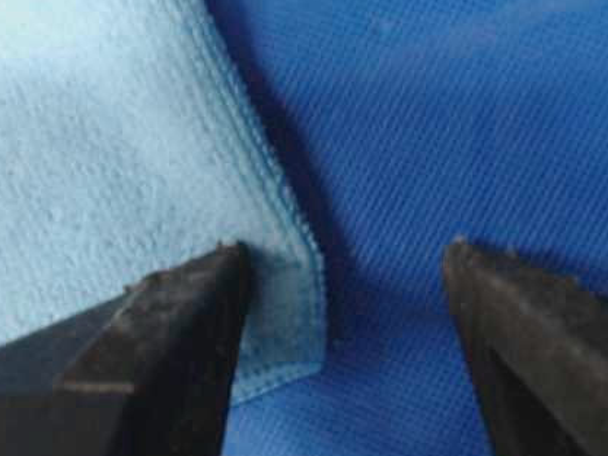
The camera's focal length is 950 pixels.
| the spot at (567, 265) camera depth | 5.7 in |
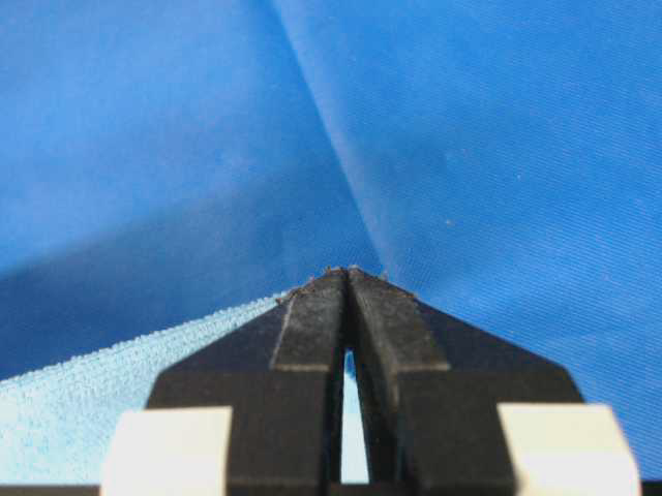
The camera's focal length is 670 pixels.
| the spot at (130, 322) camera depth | 9.6 in |
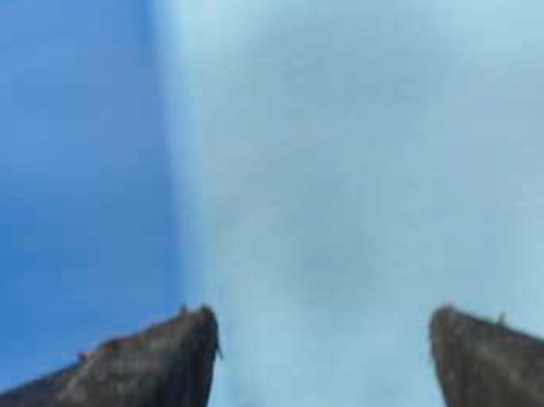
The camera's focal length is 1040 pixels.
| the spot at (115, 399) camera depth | 4.1 in |
